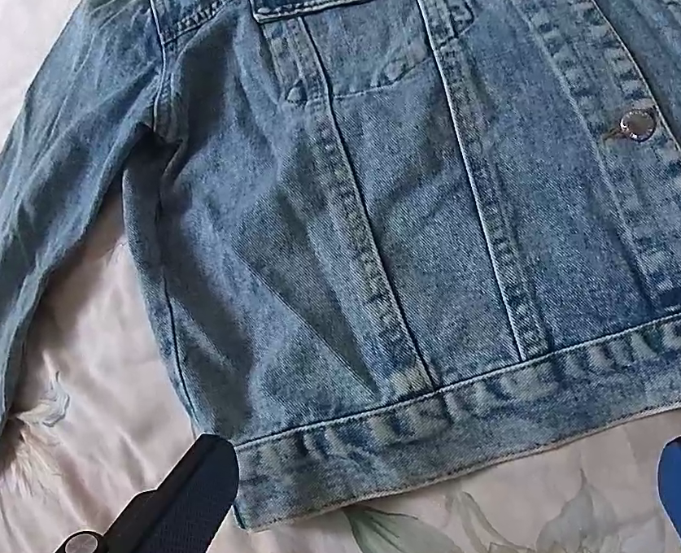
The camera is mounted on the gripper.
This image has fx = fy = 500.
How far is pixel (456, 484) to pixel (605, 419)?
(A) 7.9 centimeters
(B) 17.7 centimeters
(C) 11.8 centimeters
A

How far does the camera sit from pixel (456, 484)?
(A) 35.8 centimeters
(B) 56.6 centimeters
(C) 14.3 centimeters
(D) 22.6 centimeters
D

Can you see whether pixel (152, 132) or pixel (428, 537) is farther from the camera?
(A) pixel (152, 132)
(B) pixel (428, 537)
A

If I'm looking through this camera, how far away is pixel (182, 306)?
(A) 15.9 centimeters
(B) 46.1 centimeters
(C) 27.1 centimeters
C

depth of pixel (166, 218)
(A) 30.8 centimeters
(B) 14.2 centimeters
A

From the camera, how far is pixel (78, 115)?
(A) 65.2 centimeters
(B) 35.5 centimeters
B

